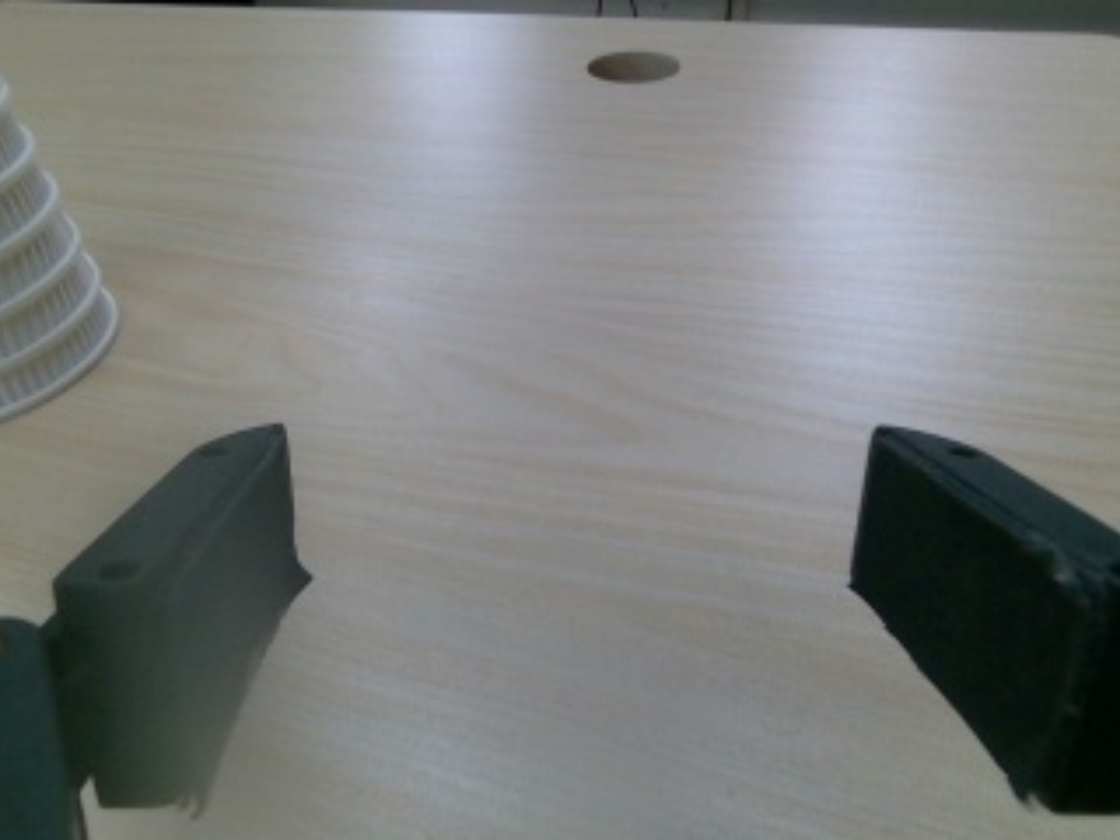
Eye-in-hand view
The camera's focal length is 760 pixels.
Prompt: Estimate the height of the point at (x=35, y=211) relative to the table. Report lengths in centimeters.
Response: 4.9

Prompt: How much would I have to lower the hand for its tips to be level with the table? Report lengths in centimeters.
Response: 6.2

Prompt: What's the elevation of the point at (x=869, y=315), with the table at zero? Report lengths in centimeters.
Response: 0.0

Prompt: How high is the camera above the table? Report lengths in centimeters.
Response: 14.4

